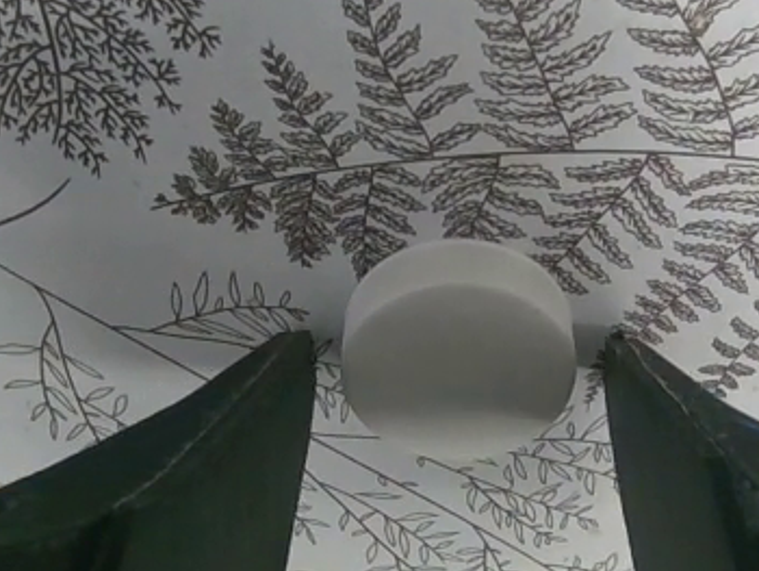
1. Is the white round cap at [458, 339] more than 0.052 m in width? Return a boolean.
false
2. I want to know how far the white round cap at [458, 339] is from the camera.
It's roughly 13.4 cm from the lens.
